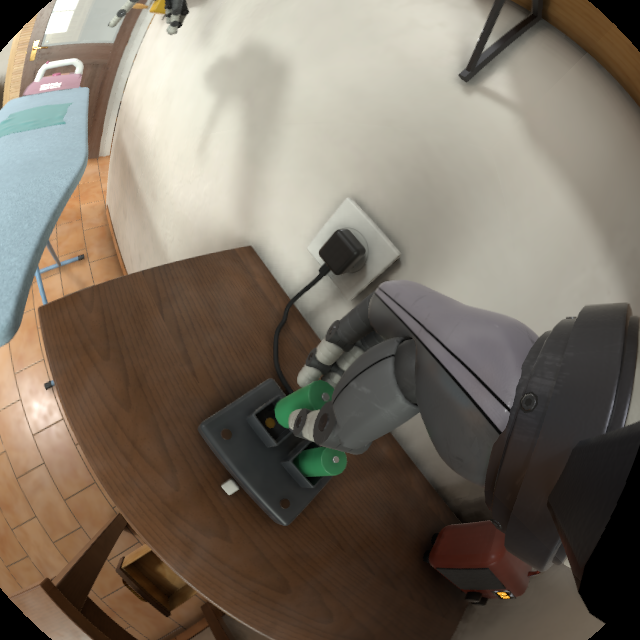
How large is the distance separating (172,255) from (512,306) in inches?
27.53

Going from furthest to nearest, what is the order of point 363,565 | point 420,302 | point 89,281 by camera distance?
point 89,281
point 363,565
point 420,302

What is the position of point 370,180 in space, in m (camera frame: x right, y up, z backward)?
(0.053, 0.145, -0.231)

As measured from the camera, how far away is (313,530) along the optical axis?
0.193 metres

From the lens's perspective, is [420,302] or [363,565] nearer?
[420,302]

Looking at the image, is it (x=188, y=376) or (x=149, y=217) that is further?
(x=149, y=217)

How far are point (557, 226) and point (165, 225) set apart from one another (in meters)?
0.760

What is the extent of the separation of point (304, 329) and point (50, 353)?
0.304m

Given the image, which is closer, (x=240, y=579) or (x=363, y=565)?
(x=240, y=579)

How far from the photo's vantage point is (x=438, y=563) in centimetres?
19.3

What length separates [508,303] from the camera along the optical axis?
0.625 feet

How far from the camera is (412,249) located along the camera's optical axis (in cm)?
23.3

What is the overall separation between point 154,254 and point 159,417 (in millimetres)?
677

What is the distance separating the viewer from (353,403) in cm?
8.2

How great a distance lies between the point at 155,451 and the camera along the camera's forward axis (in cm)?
16.1

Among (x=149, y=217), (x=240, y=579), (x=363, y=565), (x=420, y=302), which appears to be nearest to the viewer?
(x=420, y=302)

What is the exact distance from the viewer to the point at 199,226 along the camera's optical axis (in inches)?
17.51

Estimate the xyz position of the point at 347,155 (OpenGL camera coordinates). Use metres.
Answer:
(0.030, 0.180, -0.233)

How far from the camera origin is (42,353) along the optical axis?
60.9 cm

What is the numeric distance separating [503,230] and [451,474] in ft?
1.080

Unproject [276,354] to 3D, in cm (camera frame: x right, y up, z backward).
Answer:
(-5.0, -3.9, -28.2)

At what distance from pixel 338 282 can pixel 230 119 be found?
1.103 ft

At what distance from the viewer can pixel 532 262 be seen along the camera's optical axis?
0.540ft
